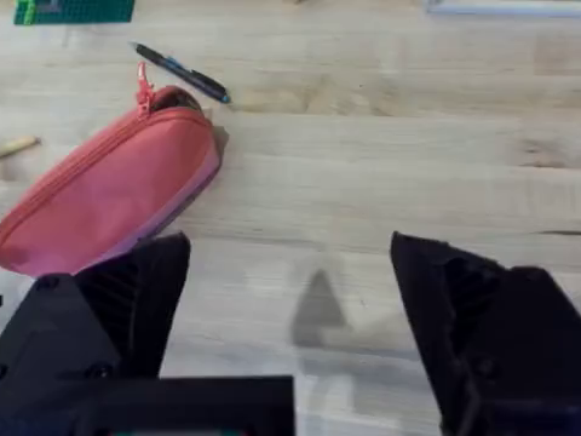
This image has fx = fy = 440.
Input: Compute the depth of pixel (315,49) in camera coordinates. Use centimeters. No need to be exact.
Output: ~46 centimeters.
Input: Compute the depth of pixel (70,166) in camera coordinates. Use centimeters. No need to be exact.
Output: ~38 centimeters.
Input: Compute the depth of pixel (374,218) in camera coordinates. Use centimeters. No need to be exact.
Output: ~41 centimeters.
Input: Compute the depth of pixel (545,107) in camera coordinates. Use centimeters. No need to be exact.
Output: ~41 centimeters.
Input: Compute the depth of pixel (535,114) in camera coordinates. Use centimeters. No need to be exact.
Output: ~41 centimeters.
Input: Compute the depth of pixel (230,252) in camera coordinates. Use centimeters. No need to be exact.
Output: ~43 centimeters.
